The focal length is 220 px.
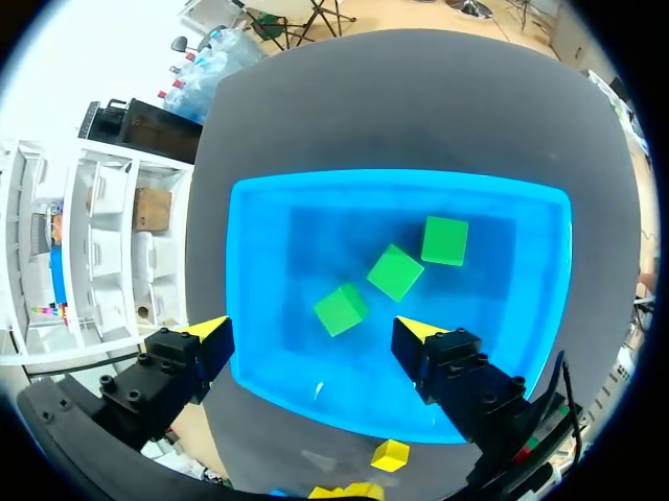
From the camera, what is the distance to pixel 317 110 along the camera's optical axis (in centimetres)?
20.8

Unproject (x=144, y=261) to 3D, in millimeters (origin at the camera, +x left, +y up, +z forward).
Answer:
(1074, -107, 1027)

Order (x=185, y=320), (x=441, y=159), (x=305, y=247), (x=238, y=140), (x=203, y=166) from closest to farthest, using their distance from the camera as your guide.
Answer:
1. (x=441, y=159)
2. (x=305, y=247)
3. (x=238, y=140)
4. (x=203, y=166)
5. (x=185, y=320)

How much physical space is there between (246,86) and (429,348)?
37.3cm

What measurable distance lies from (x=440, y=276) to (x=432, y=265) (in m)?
0.011

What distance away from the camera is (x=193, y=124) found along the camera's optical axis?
120.0cm

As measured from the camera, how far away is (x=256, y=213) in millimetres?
169

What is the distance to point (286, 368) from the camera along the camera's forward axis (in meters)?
0.187

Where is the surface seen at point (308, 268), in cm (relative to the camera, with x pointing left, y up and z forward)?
(1.2, -2.3, 20.4)

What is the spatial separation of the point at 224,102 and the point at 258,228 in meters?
0.265

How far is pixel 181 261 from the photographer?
121.0cm

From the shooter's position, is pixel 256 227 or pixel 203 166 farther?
pixel 203 166

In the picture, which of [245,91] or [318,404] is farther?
[245,91]

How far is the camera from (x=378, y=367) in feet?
0.569

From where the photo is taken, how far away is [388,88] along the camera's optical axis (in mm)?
176

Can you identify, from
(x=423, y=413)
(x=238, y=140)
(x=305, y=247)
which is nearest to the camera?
(x=423, y=413)

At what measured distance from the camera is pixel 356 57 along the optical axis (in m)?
0.189

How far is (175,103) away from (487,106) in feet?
5.306

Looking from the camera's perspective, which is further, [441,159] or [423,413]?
[441,159]

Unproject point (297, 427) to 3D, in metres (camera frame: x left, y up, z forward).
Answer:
(0.031, -0.242, 0.215)

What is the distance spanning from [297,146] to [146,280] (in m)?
1.350

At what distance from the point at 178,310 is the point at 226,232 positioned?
130.6cm

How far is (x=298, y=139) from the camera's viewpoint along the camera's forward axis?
216 mm
